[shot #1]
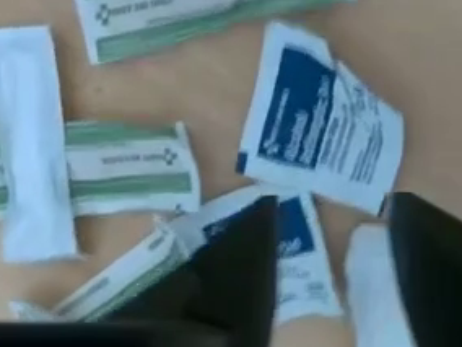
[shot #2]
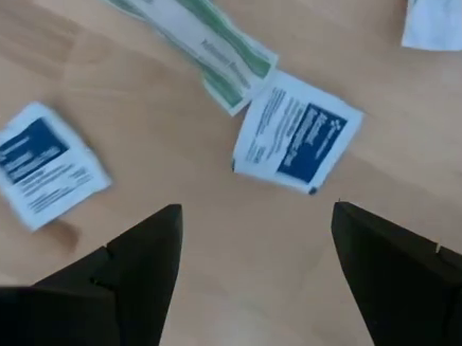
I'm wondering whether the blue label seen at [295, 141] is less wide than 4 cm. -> Yes.
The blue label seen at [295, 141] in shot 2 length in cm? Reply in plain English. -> The true length of the blue label seen at [295, 141] in shot 2, not its pixel size, is 3.4 cm.
